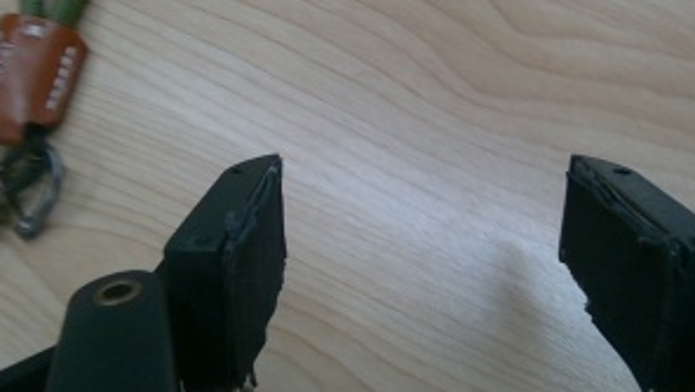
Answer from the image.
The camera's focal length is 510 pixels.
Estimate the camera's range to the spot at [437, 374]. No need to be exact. ~12 cm.
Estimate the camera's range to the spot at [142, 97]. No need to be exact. ~16 cm.
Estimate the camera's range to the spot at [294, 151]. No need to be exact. ~15 cm.
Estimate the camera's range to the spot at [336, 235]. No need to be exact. ~14 cm.
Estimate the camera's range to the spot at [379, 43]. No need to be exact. ~16 cm.
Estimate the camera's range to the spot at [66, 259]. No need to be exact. ~14 cm.
